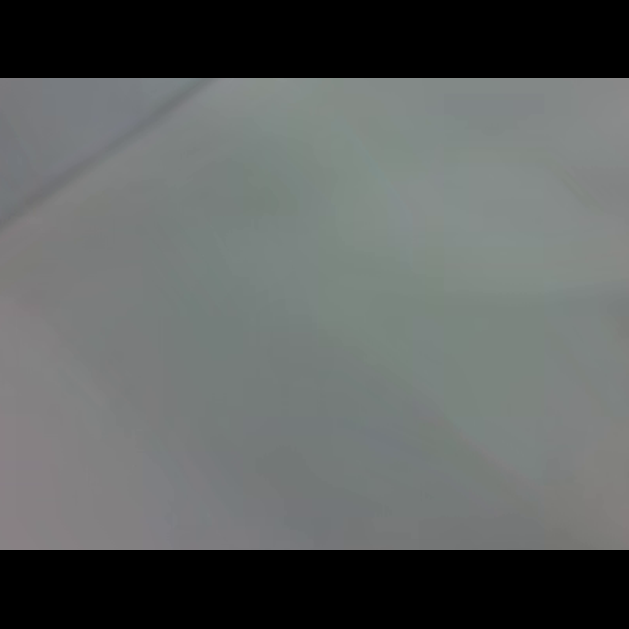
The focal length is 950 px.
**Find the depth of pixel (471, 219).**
The distance from the camera to pixel (471, 219) is 42.6 cm.

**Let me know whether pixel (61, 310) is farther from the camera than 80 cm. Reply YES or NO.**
NO

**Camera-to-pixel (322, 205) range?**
Pixel (322, 205) appears at a camera distance of 44.3 cm.

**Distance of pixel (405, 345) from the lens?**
The camera sees pixel (405, 345) at a depth of 39.8 cm.

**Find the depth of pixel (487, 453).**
From the viewpoint of this photo, pixel (487, 453) is 36.7 cm away.

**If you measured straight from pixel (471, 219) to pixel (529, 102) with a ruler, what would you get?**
The direct distance between pixel (471, 219) and pixel (529, 102) works out to 7.5 cm.

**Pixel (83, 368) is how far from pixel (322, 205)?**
Measured point to point, pixel (322, 205) and pixel (83, 368) are 13.0 cm apart.

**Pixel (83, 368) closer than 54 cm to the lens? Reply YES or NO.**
YES

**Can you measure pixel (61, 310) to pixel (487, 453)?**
Going straight from pixel (61, 310) to pixel (487, 453) covers 19.9 cm.

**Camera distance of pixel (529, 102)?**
Looking through the camera, pixel (529, 102) is about 45.8 cm away.

